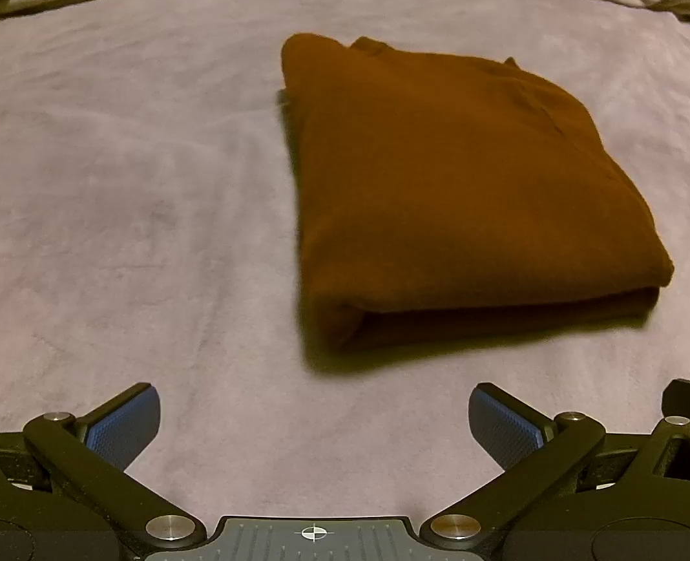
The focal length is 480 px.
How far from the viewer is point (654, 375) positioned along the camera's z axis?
9.66 inches

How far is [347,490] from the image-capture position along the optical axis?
207mm

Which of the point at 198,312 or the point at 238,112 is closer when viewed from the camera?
the point at 198,312

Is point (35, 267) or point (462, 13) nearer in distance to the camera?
point (35, 267)

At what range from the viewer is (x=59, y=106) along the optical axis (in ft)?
1.197

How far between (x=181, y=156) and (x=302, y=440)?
0.224 m

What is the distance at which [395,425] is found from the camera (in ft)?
0.745

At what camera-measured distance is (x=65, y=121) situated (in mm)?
353

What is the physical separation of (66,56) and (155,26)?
104 millimetres

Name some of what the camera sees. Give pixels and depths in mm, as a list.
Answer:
- rust-brown knitted garment (466, 179): 250 mm
- lilac bed cover (53, 231): 287 mm

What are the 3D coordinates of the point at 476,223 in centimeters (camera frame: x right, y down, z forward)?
(6.5, -2.8, 23.0)

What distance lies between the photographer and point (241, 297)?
0.266 metres

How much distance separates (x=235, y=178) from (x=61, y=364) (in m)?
0.169

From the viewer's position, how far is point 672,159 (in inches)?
14.30

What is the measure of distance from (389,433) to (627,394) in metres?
0.143

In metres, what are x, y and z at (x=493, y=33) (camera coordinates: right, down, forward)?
(0.168, -0.269, 0.462)

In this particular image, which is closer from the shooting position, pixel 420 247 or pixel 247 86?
pixel 420 247

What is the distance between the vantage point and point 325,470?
213mm
